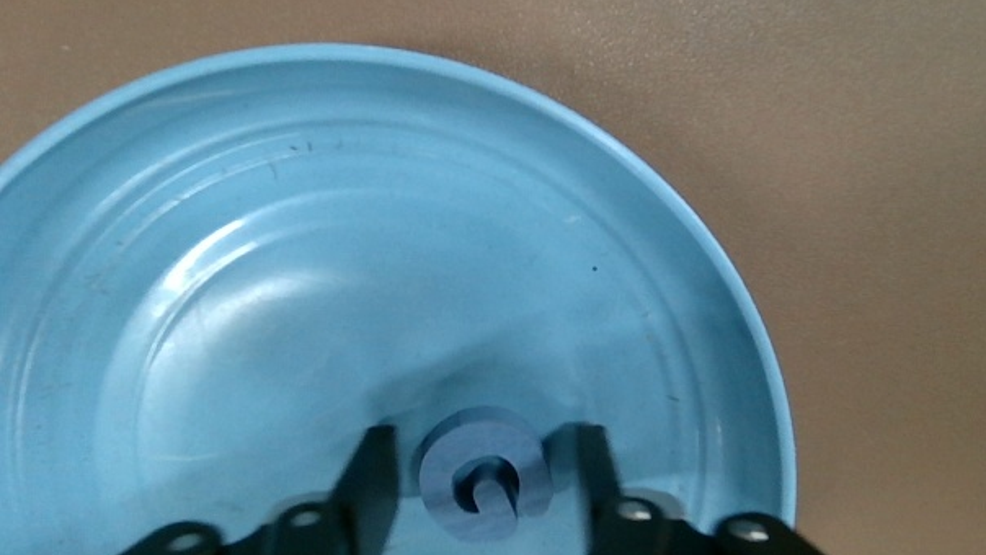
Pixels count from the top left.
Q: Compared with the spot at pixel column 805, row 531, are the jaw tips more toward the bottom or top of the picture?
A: Top.
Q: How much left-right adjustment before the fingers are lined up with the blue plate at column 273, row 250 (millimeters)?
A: 49 mm to the left.
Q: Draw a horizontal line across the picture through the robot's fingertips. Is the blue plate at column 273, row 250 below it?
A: No.
